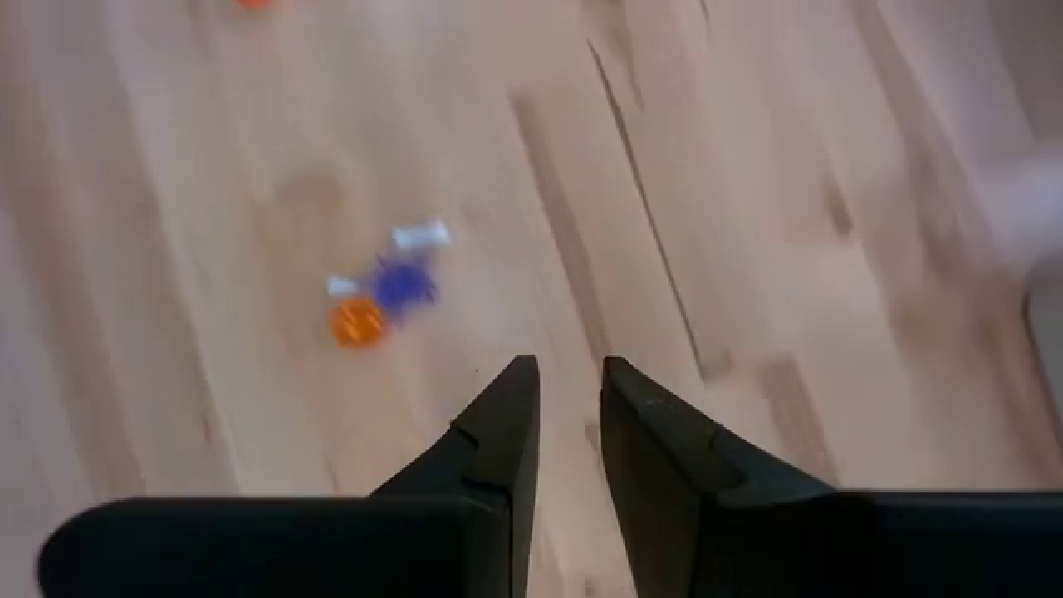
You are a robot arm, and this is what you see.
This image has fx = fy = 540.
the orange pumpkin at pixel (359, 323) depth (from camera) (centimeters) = 24
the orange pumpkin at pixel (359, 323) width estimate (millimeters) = 25
